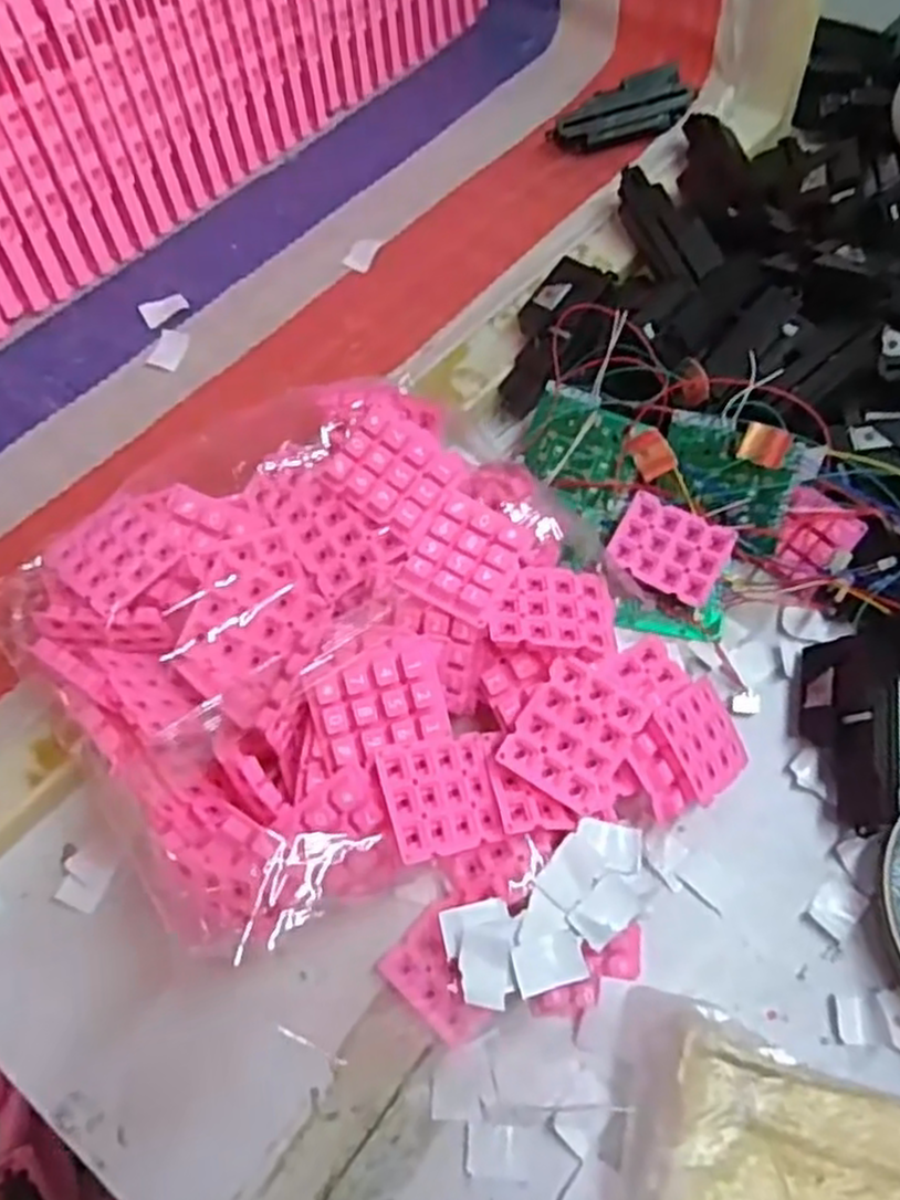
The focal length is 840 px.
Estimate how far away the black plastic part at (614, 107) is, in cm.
59.9
